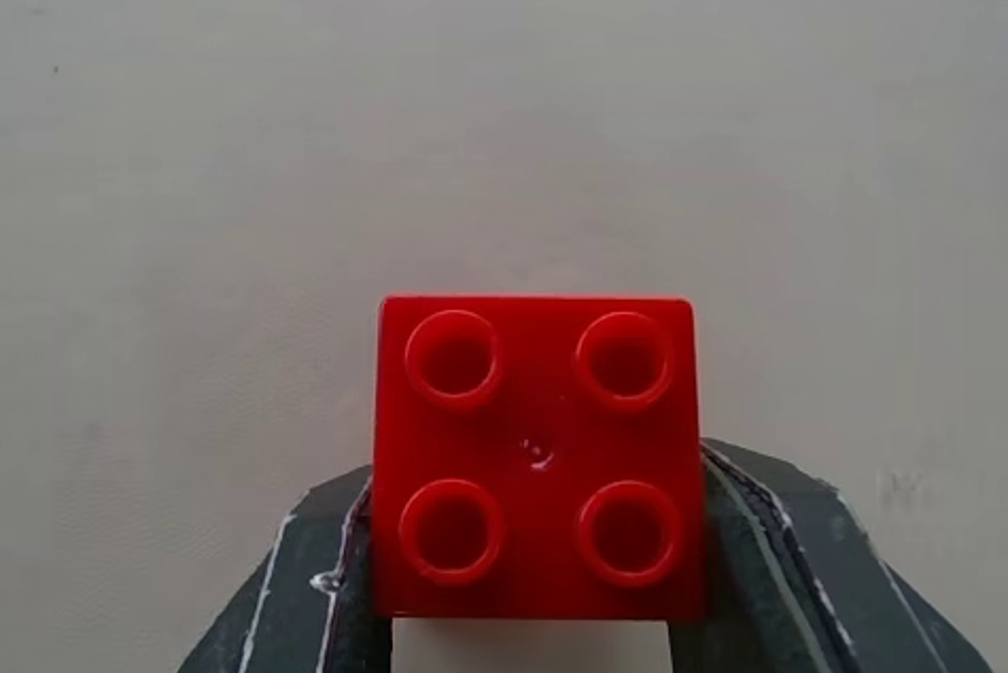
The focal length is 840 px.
For my lab report, what is the width of the red cube? Report lengths in millimetres.
Answer:
31 mm
What distance separates the red cube from the camera? Report lengths in millimetres.
Answer:
79 mm
